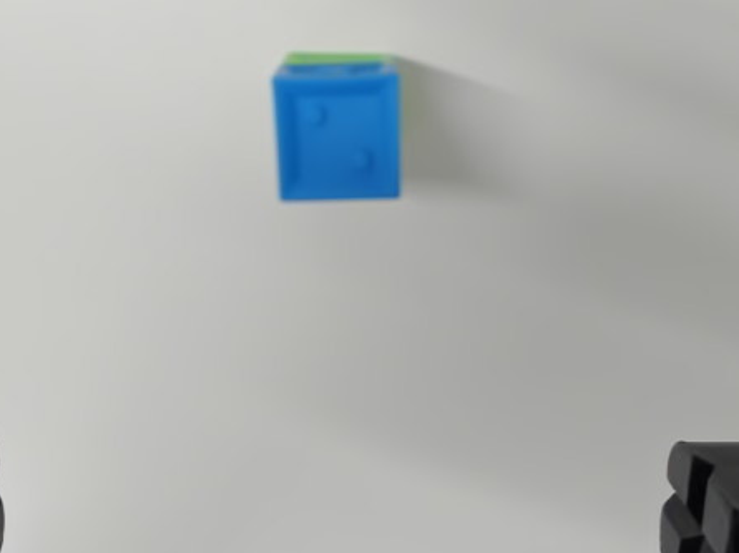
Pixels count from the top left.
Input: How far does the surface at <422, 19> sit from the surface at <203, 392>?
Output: Measured in 3D, the distance from the surface at <203, 392> to the surface at <422, 19> is 25.0 cm.
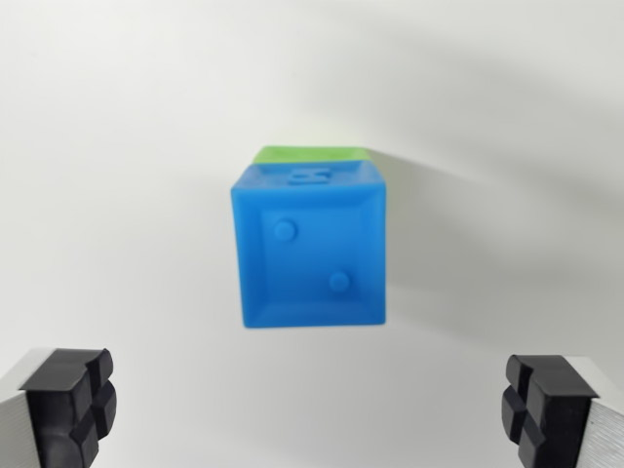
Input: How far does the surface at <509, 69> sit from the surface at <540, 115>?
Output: Measured in 3D, the distance from the surface at <540, 115> to the surface at <509, 69> is 2.9 cm.
